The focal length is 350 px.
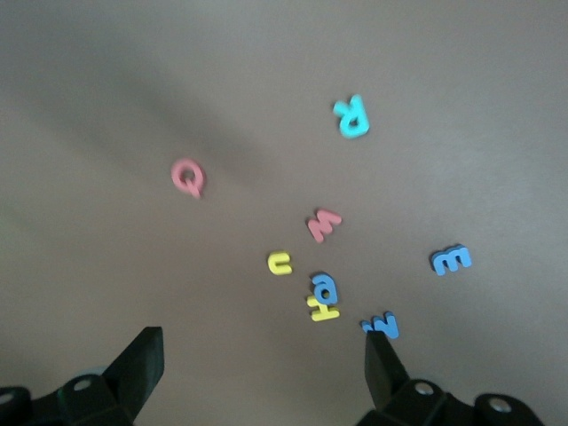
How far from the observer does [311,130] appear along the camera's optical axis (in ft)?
1.102

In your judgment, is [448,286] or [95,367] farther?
[95,367]

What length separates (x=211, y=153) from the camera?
1.153 ft

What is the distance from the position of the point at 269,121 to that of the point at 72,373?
43.3cm

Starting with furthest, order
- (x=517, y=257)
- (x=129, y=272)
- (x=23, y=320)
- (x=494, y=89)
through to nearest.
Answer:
(x=23, y=320)
(x=129, y=272)
(x=517, y=257)
(x=494, y=89)

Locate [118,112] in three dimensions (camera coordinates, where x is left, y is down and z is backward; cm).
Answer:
(17.0, -10.5, -34.5)

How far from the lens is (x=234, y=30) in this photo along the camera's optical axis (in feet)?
1.022

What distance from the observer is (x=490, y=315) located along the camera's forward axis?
0.389 m

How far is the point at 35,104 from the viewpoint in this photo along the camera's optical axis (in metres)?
0.348

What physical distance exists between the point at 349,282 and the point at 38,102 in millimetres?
378

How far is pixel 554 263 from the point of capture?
362 millimetres

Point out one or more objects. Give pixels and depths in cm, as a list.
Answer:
- blue letter (324, 287): 38.0 cm

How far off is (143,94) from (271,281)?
238 millimetres

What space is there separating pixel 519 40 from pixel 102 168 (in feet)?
1.371

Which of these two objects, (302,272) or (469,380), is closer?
(302,272)

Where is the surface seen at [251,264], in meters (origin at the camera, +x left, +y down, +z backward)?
(0.040, 0.053, -0.390)

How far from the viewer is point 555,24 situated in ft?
0.955

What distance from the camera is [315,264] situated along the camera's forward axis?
15.12 inches
